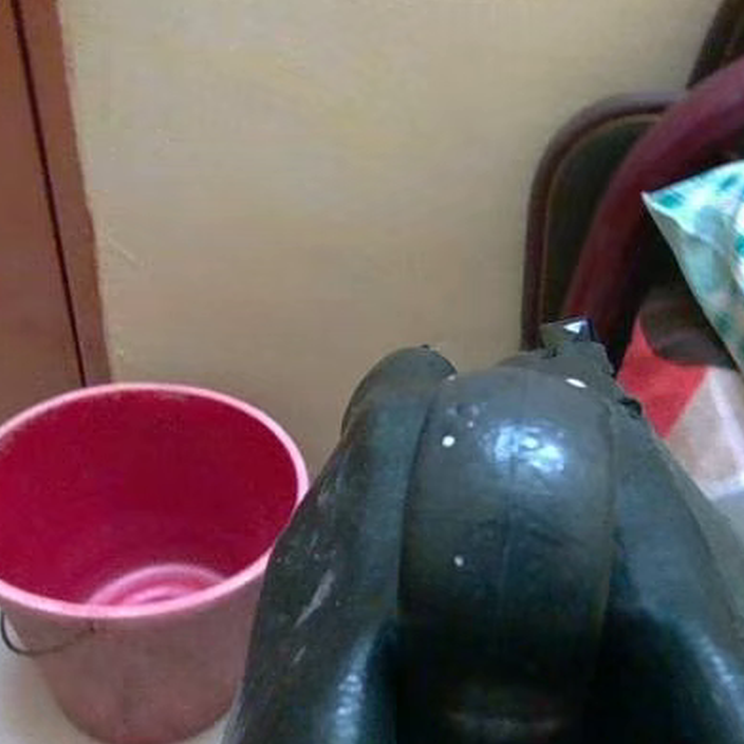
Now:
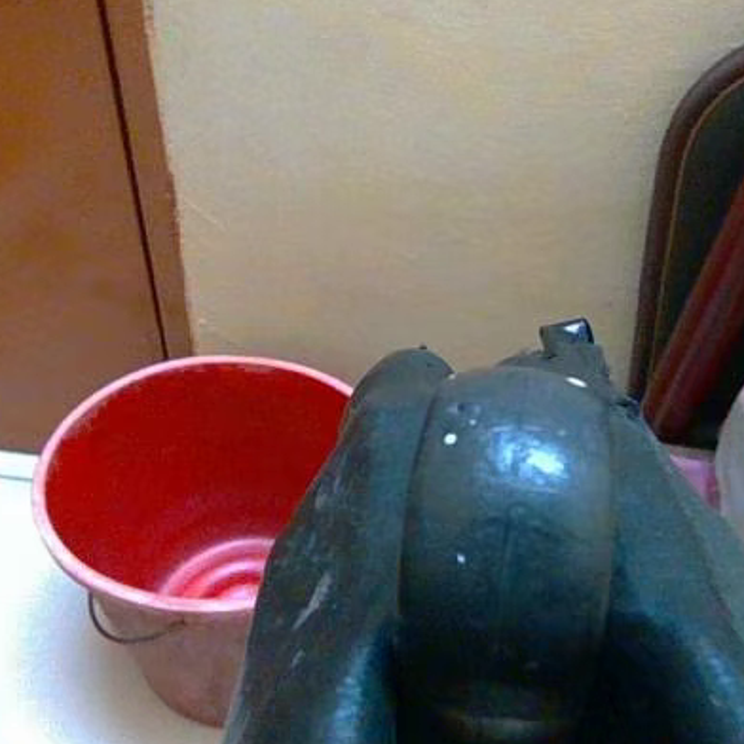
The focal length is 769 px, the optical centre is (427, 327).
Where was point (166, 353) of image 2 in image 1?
[83, 381]
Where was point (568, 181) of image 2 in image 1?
[454, 220]
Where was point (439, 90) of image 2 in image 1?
[336, 138]
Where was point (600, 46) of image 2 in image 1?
[475, 103]
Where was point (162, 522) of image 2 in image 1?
[76, 546]
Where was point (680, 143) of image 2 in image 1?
[545, 186]
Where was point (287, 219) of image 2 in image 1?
[200, 253]
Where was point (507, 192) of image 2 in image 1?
[401, 230]
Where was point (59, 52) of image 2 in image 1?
out of view
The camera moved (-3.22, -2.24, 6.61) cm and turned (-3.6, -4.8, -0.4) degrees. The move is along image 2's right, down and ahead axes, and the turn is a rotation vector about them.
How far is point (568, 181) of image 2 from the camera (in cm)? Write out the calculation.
In image 1: (454, 220)
Lens distortion: small
Corrected for the turn = (454, 220) rotated by (3.6, 4.8, 0.4) degrees = (520, 170)
Parallax in x = 520 - 568 = -48 px
Pixels from centre = 520 - 427 = 93 px
Depth = (focal length * move right - pixels from centre * move ahead) / parallax = (769 * (-3.22) - 93 * 6.61) / (-48) = (-2476.18 - 614.73) / (-48) = -3090.91 / (-48) = 64.4 cm
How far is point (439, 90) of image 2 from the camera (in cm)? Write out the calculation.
In image 1: (336, 138)
Lens distortion: small
Corrected for the turn = (336, 138) rotated by (3.6, 4.8, 0.4) degrees = (401, 87)
Parallax in x = 401 - 439 = -38 px
Pixels from centre = 401 - 427 = -26 px
Depth = (focal length * move right - pixels from centre * move ahead) / parallax = (769 * (-3.22) - (-26) * 6.61) / (-38) = (-2476.18 - (-171.86)) / (-38) = -2304.32 / (-38) = 60.6 cm
